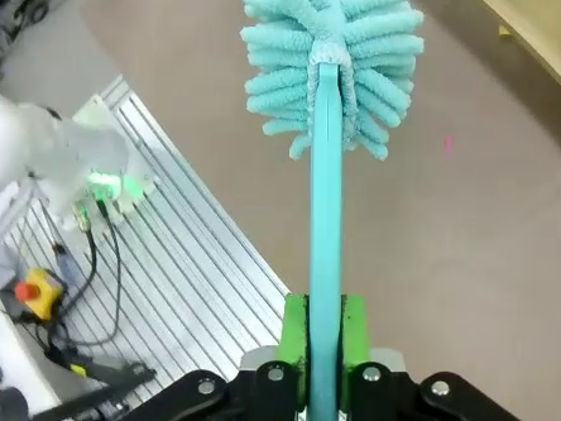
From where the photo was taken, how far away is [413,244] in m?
0.584

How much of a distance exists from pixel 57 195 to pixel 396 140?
0.596 m

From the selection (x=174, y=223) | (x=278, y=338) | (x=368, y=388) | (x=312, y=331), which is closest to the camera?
(x=368, y=388)

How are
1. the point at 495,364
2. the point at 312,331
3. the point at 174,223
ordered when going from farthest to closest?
the point at 174,223 > the point at 495,364 > the point at 312,331

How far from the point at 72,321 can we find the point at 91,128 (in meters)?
0.395

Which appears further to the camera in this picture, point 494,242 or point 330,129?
point 494,242

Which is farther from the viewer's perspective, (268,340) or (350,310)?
(268,340)

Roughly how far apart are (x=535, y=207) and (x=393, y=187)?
19.9 centimetres

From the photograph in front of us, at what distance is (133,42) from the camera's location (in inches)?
27.90

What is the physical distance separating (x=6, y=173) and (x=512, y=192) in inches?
26.18

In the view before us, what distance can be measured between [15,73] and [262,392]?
90.60 inches

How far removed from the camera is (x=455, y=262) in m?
0.569

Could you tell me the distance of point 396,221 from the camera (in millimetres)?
592

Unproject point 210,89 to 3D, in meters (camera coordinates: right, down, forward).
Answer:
(-0.107, -0.182, 0.668)

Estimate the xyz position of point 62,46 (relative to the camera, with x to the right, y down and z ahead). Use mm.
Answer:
(-1000, -736, 1825)

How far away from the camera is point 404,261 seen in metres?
0.585

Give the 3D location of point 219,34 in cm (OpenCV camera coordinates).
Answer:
(-9.7, -27.3, 67.2)

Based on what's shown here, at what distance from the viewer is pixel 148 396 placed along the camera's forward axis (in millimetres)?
804

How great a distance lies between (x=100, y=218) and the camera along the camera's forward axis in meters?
0.818

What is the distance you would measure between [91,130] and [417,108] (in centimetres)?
55.8

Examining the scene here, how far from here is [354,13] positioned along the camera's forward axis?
139 millimetres

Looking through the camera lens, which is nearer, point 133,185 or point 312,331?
point 312,331

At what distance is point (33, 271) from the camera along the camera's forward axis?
826mm
